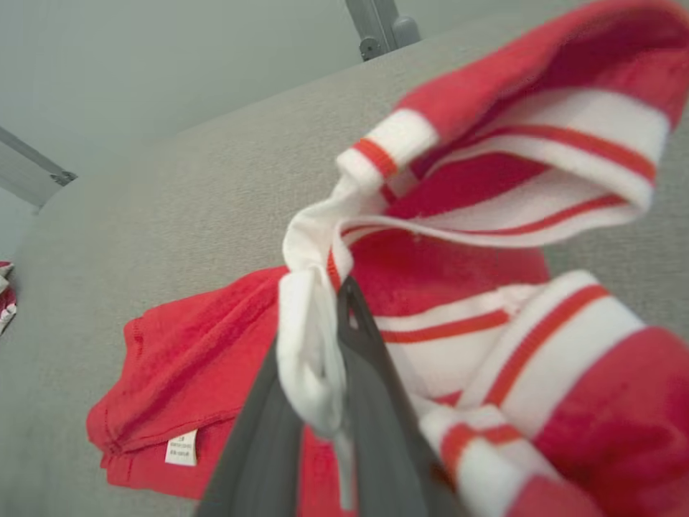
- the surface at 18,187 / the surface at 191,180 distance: 904mm
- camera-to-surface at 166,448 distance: 221mm
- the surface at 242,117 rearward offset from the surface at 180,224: 74mm
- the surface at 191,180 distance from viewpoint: 382mm
